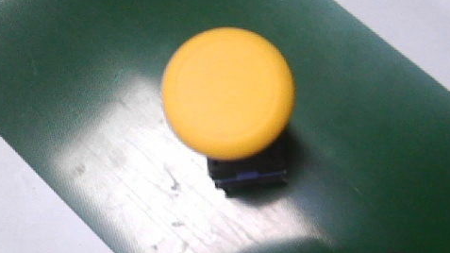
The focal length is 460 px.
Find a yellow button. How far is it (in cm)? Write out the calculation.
Position in the image: (227, 84)
Edges: (228, 27), (228, 160)
Apparent span = 160 − 27 = 133 px
Real span ≈ 3.7 cm
Depth = focal length × real span / apparent span = 460 × 3.7 / 133 = 12.8 cm
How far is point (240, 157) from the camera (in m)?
0.127
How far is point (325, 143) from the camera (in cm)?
19.9
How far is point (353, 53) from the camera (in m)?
0.205
